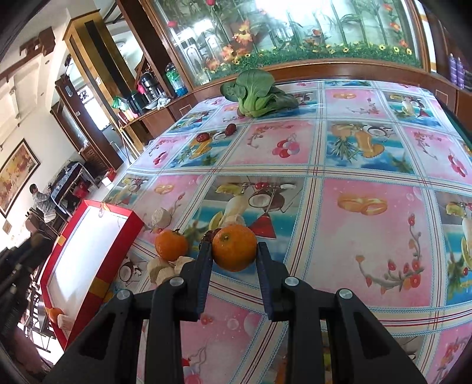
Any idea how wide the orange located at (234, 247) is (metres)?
Approx. 0.03 metres
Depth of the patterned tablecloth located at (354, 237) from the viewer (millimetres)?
Approx. 128 millimetres
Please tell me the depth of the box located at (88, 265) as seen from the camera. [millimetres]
Approx. 221 millimetres
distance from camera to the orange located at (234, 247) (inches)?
Approx. 4 inches
